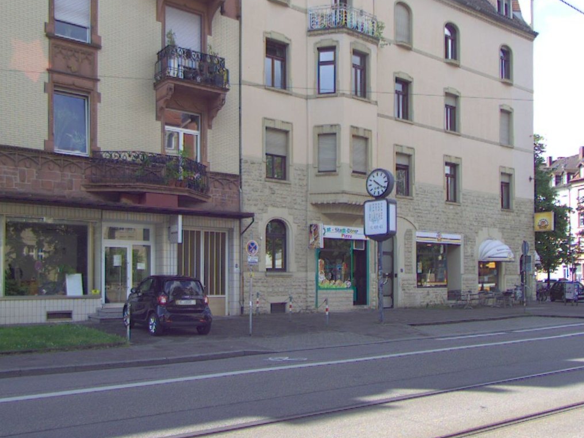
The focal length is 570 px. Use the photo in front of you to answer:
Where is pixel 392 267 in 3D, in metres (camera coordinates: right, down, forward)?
(4.62, 2.21, 27.06)

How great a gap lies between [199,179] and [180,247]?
2.42 metres

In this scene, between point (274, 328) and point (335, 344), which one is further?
point (274, 328)

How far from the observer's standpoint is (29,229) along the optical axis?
21.2 metres

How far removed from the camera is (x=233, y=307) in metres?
20.9

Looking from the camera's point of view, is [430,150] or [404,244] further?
[430,150]

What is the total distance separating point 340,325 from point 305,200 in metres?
7.13

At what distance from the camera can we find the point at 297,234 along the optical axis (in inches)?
913

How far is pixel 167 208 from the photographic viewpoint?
1919cm

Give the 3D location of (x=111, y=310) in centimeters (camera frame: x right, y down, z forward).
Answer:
(-567, 273, 1714)

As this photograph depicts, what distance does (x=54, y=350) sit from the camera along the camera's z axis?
1074cm

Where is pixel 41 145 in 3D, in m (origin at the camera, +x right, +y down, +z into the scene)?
(-7.61, -2.16, 16.67)

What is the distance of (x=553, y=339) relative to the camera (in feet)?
47.6

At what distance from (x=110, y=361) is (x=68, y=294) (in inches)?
286

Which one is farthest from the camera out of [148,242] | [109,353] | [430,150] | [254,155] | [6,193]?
[430,150]

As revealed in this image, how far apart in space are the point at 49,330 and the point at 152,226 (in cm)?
788

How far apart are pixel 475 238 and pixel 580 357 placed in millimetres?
20923

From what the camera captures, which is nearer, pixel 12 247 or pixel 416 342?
pixel 416 342

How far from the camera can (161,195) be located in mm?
18286

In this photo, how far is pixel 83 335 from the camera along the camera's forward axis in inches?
462

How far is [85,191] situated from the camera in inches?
688

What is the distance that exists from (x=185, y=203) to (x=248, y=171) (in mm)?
3703

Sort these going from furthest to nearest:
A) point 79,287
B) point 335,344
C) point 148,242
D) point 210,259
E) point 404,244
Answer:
point 404,244 > point 210,259 > point 148,242 > point 79,287 > point 335,344
